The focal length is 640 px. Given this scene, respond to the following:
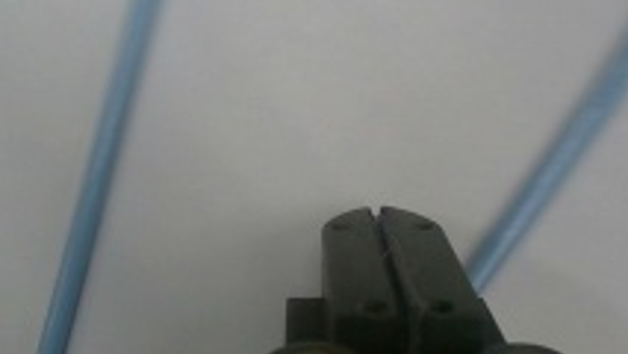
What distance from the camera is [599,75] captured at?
114 mm

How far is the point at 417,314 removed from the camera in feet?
0.24

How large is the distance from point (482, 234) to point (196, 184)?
2.06 inches

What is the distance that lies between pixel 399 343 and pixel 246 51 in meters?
0.07

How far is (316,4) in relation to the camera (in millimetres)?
123

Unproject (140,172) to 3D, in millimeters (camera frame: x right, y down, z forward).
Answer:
(-33, -1, 121)

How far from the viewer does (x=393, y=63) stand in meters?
0.12

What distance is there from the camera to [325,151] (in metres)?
0.12

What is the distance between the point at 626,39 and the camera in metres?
0.12

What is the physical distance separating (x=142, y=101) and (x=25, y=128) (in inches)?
0.95

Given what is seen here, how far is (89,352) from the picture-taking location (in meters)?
0.12

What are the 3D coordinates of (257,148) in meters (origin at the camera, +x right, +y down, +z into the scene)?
(-0.010, -0.005, 0.119)

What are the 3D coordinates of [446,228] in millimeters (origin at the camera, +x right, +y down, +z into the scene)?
(23, 9, 112)

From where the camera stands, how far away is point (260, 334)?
11.1 centimetres

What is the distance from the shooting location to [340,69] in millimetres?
120

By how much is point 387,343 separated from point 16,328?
7.8 centimetres

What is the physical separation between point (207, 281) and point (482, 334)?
0.06m

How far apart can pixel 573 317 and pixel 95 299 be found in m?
0.09
